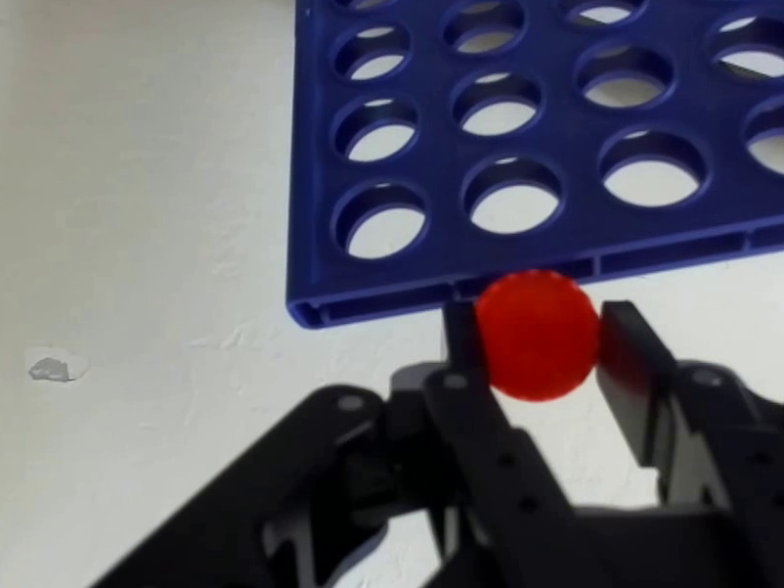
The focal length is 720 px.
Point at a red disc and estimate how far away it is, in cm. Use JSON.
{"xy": [537, 340], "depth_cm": 16.2}
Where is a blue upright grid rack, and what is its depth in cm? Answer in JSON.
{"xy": [449, 259], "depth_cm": 17.5}
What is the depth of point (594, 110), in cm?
18.8
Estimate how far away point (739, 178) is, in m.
0.168
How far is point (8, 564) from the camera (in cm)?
22.7
